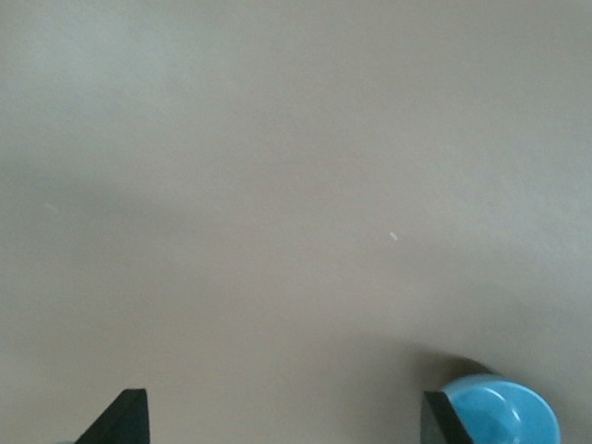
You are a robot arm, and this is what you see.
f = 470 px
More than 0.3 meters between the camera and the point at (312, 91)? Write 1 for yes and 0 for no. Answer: 1
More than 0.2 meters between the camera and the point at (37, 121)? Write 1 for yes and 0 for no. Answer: 1
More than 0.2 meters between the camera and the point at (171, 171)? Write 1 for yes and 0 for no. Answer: 1
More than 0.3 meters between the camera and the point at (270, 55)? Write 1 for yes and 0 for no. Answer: 1
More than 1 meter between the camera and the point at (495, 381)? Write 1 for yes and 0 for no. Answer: 0
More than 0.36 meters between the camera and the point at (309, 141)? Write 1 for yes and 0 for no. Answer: 1
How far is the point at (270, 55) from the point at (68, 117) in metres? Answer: 0.202 meters
